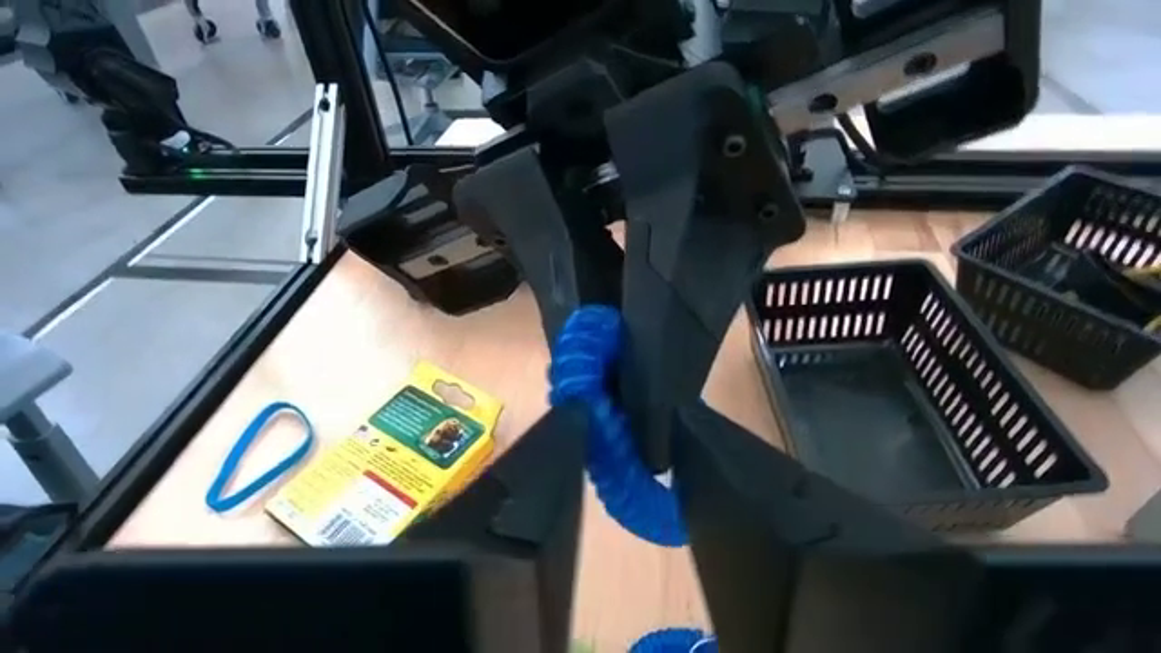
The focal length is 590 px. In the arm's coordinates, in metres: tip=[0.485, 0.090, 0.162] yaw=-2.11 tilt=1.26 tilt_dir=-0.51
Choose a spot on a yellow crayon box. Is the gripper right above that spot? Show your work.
Yellow crayon box: at (385, 477)
Spot straight below the gripper: (635, 434)
Offset right in the picture: about -0.124 m
Offset up in the picture: about 0.111 m (measured in the arm's xy plane; from this camera angle, the point appears below the landing spot)
Picture right, in the arm's axes = (cos(yaw), sin(yaw)) = (cos(-2.11), sin(-2.11)) = (-0.513, -0.858)
Picture up, in the arm's axes = (-sin(yaw), cos(yaw)) = (0.858, -0.513)
Move = offset right * picture right + offset up * picture up = -0.124 * (-0.513, -0.858) + 0.111 * (0.858, -0.513) = (0.159, 0.049) m
Target = tip + move = (0.485, 0.090) + (0.159, 0.049) = (0.644, 0.139) m
Length of the move = sqrt(0.159^2 + 0.049^2) = 0.166 m
Lined up (within 0.02 m)? 0.166 >= 0.02, so no
